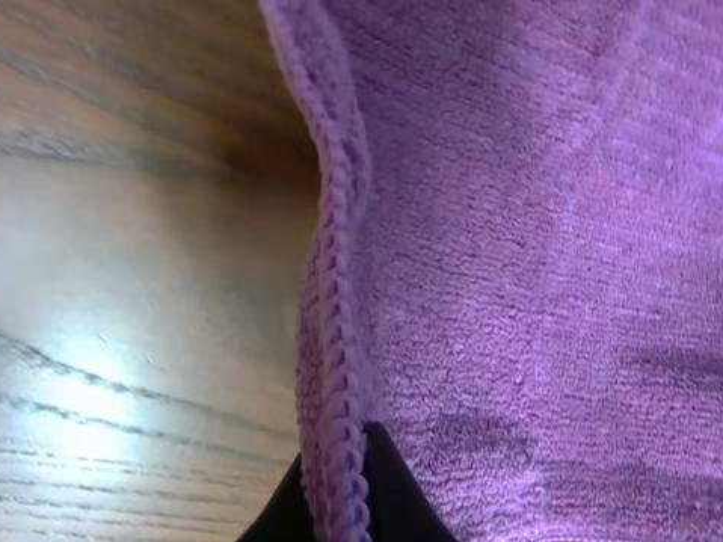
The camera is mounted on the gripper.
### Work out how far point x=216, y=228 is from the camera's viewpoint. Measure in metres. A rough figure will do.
about 0.14m

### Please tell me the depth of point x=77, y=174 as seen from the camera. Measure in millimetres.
about 127mm

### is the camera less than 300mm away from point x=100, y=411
yes

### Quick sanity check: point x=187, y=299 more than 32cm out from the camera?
no

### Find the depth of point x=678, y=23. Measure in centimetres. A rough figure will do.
about 16cm

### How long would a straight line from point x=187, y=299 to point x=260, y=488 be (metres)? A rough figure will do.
about 0.08m

